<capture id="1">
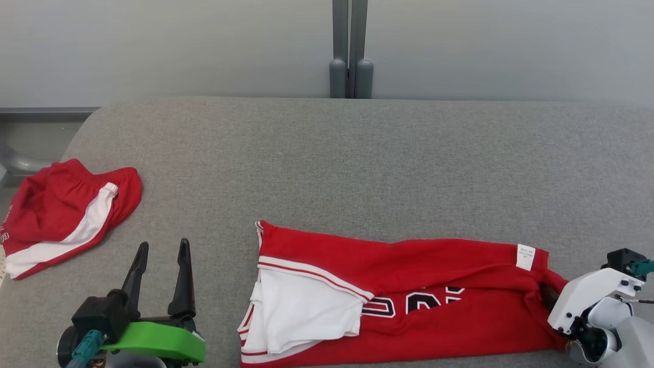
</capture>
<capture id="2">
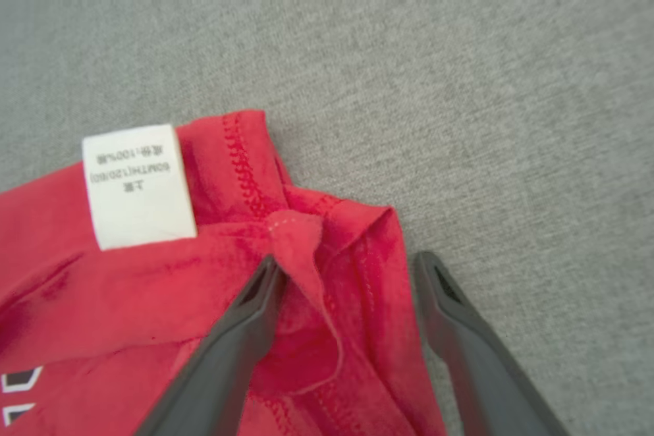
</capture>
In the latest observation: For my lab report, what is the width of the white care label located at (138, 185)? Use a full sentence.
To grasp the white care label located at (138, 185), the gripper must open about 29 millimeters.
